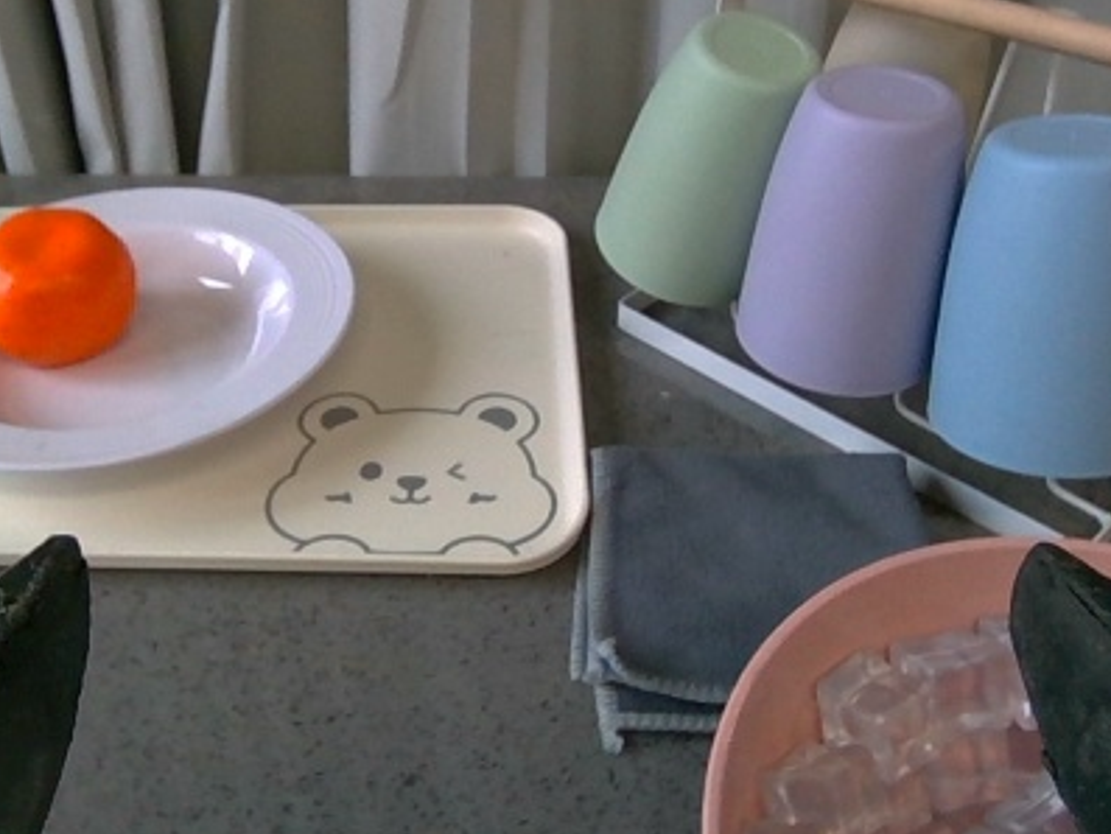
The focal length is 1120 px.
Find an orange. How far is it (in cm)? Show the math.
Pixel: (51, 275)
Endpoints: (50, 208), (50, 365)
Span in the image = 365 − 208 = 157 px
Physical span ≈ 7.1 cm
Depth = focal length × physical span ÷ span in the image = 1120 × 7.1 ÷ 157 = 50.6 cm
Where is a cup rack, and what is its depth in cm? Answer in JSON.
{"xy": [1008, 505], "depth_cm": 42.8}
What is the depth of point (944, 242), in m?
0.380
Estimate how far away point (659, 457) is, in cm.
43.7
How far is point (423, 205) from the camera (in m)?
0.625
